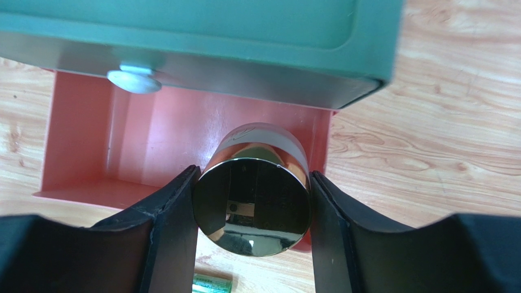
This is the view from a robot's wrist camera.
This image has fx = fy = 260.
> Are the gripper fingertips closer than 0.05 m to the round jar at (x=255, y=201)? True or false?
true
